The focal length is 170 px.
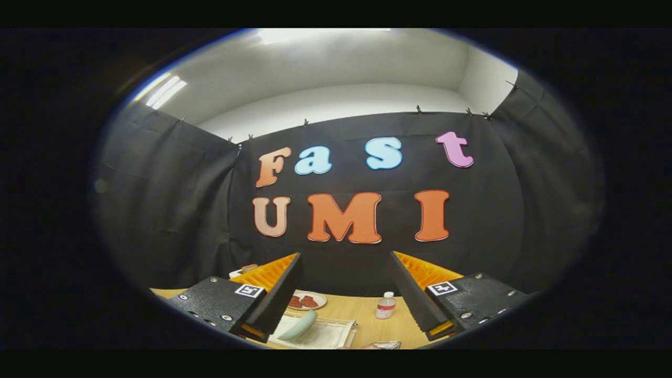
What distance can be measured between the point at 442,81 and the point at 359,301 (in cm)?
243.0

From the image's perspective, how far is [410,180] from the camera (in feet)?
2.37

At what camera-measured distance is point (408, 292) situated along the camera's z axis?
9.1 centimetres

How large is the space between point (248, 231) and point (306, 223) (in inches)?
16.98

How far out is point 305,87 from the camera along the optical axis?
1.53 metres

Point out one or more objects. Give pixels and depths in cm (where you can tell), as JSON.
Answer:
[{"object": "white dish rack", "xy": [328, 336]}, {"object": "pink label", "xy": [386, 307], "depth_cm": 52.9}, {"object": "pale green plate", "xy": [303, 325]}, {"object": "wooden table", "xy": [362, 315], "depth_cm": 57.7}]

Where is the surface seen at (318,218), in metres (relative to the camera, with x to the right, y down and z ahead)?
(-0.104, 0.121, 0.789)

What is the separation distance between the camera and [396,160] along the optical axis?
2.501ft

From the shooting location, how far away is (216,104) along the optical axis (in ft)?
4.73

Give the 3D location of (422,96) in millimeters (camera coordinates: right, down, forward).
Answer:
(851, -1190, 1357)

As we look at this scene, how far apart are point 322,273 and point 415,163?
2.401 ft

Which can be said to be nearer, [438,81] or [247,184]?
[247,184]

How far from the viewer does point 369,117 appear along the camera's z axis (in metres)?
0.86

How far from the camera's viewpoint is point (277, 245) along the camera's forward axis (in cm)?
83.0

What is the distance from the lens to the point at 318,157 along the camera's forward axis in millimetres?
874

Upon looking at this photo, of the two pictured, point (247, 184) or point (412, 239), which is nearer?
point (412, 239)

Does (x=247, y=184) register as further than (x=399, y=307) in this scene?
Yes

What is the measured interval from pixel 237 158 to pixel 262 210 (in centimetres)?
52.9
